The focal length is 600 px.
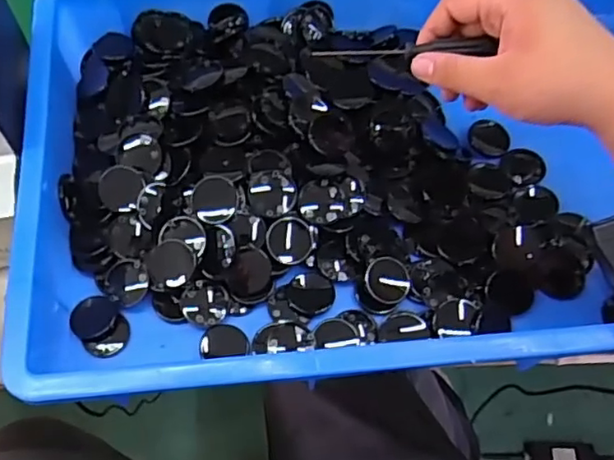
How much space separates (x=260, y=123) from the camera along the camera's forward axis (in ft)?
1.67

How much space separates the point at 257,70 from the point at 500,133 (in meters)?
0.23

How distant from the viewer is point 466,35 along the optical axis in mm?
441

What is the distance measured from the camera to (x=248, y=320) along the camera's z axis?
0.47 meters

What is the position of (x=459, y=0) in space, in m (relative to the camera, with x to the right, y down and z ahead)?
(0.098, -0.148, 0.420)

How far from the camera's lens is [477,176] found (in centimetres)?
54.6

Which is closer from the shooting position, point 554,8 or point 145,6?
point 554,8

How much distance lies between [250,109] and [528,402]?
973mm

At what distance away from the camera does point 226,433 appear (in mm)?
1086

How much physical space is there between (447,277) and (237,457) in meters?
0.74

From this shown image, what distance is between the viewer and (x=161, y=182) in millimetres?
494

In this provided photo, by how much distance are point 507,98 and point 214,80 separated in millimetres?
248

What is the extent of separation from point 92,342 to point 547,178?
1.355 ft

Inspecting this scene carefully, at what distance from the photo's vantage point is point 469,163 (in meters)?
0.54

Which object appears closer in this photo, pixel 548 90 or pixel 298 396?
pixel 548 90

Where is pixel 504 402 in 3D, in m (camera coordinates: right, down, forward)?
(0.403, 0.361, 1.226)

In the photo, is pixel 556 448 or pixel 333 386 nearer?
pixel 333 386

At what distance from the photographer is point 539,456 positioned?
3.786ft

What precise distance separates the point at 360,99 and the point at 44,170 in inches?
10.65

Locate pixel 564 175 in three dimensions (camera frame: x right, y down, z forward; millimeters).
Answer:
(218, -44, 535)

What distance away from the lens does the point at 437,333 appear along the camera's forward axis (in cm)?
45.4

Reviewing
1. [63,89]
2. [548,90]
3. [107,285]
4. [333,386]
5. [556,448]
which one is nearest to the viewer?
[548,90]

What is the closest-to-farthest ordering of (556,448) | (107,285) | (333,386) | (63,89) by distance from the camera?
(107,285) < (63,89) < (333,386) < (556,448)
